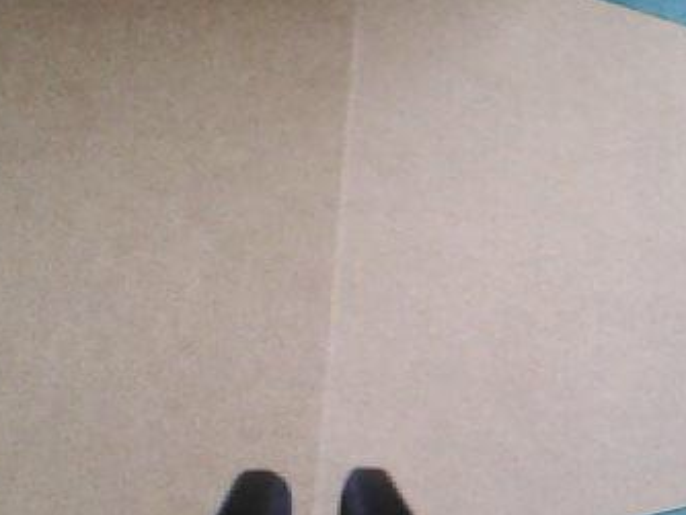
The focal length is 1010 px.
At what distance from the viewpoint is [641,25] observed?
0.275m

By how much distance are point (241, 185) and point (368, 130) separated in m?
0.036

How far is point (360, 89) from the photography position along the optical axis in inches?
10.58

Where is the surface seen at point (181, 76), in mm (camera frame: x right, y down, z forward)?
(-43, -48, 267)

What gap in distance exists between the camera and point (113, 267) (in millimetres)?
248

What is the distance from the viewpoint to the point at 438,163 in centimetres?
26.1

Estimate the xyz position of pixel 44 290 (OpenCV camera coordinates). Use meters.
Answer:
(-0.073, 0.008, 0.245)

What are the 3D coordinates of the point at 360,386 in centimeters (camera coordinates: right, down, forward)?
(0.4, 3.1, 24.1)

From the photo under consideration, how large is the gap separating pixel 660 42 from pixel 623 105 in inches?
0.85

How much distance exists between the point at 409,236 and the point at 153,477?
85 mm

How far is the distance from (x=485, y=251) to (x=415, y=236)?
0.69 inches

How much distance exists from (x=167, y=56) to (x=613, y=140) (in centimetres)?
11.8

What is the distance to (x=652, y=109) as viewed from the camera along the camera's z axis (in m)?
0.266

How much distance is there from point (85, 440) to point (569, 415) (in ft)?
0.371

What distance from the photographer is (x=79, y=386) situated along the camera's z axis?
23.7 centimetres

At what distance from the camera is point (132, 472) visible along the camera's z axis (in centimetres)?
23.1

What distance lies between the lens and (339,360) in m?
0.243

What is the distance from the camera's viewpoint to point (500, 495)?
0.232 metres
